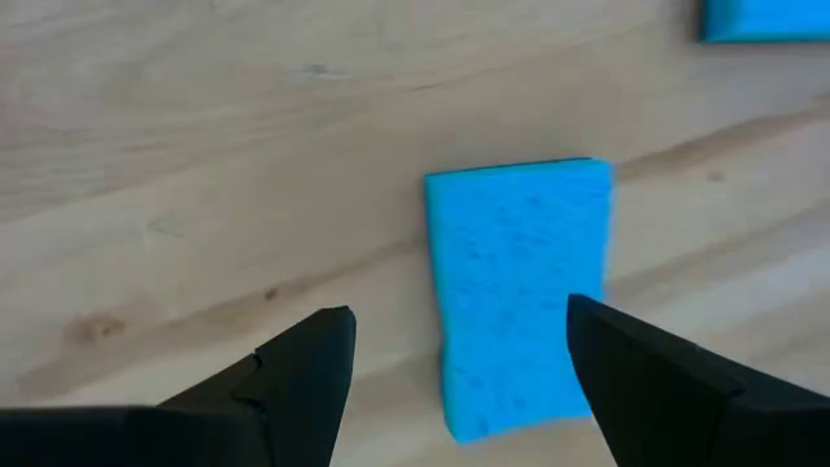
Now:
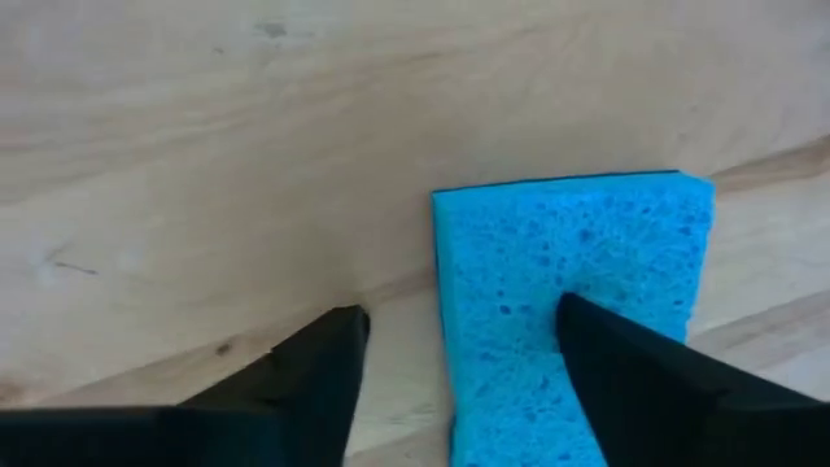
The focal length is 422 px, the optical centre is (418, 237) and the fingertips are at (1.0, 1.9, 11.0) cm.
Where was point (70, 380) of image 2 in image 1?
[160, 316]
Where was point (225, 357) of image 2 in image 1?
[271, 301]
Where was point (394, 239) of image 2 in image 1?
[394, 210]
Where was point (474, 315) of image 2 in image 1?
[456, 269]
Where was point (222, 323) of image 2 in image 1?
[270, 276]
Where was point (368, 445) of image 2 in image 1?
[373, 368]
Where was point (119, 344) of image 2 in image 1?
[195, 290]
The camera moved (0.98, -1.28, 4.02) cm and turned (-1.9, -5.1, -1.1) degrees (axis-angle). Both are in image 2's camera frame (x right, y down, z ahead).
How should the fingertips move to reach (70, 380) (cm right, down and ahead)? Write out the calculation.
Match in image 1: (160, 316)
Lens distortion: small
Corrected for the turn = (160, 316) rotated by (1.9, 5.1, 1.1) degrees = (209, 294)
Shift in x = 209 - 70 = 139 px
Pixels from centre = 209 - 418 = -209 px
Depth = (focal length * move right - pixels from centre * move ahead) / shift = (422 * 0.98 - (-209) * 4.02) / 139 = (413.56 - (-840.18)) / 139 = 1253.74 / 139 = 9.0 cm
Right of the camera = (x - centre x) * depth / focal length = (70 - 418) * 9.0 / 422 = -7.4 cm
Down from the camera = (y - centre y) * depth / focal length = (380 - 237) * 9.0 / 422 = 3.0 cm
Offset = (right, down, depth) - fingertips = (-7.4, 3.0, 9.0) - (1.0, 1.9, 11.0) = (-8.4, 1.1, -2.0) cm
Between the fingers? no
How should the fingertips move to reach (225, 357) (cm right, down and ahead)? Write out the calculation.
Match in image 1: (271, 301)
Lens distortion: small
Corrected for the turn = (271, 301) rotated by (1.9, 5.1, 1.1) degrees = (311, 283)
Shift in x = 311 - 225 = 86 px
Pixels from centre = 311 - 418 = -107 px
Depth = (focal length * move right - pixels from centre * move ahead) / shift = (422 * 0.98 - (-107) * 4.02) / 86 = (413.56 - (-430.14)) / 86 = 843.7 / 86 = 9.8 cm
Right of the camera = (x - centre x) * depth / focal length = (225 - 418) * 9.8 / 422 = -4.5 cm
Down from the camera = (y - centre y) * depth / focal length = (357 - 237) * 9.8 / 422 = 2.8 cm
Offset = (right, down, depth) - fingertips = (-4.5, 2.8, 9.8) - (1.0, 1.9, 11.0) = (-5.5, 0.9, -1.2) cm
Between the fingers? no
